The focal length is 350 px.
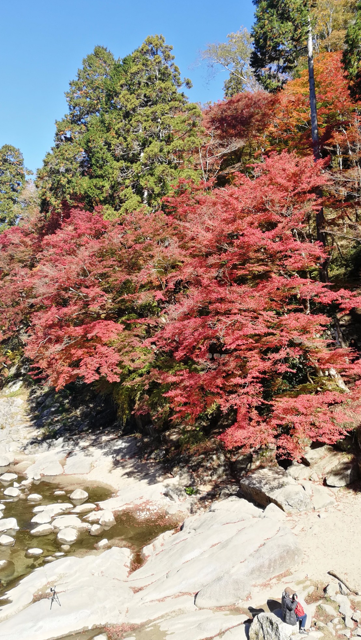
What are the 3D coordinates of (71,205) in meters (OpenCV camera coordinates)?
(-7.57, -7.92, 24.73)

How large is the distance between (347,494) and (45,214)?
27286mm

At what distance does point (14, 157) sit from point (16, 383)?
30.0 metres

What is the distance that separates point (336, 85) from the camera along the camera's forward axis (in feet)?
59.2

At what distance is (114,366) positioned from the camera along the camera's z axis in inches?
595

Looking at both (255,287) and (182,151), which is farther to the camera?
(182,151)

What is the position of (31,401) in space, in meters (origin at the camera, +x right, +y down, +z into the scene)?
(-10.81, 5.89, 25.61)

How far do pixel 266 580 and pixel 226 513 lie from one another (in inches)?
95.3

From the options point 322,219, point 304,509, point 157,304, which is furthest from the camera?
point 157,304

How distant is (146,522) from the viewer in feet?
40.4

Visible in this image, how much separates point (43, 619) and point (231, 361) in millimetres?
7624

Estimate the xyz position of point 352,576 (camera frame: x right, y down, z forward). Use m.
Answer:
(3.73, 5.57, 7.59)

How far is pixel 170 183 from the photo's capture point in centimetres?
2037

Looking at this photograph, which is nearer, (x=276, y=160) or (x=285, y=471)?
(x=285, y=471)

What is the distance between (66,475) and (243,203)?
14427 millimetres

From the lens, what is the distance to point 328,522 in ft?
29.9

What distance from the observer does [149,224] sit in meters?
16.4

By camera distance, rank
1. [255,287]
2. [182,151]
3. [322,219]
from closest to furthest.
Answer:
[255,287]
[322,219]
[182,151]

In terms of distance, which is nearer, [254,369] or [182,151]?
[254,369]

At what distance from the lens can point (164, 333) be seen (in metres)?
13.2

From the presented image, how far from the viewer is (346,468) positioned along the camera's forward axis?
33.8 ft

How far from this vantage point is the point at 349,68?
13.9 metres

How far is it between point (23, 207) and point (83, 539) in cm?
3828
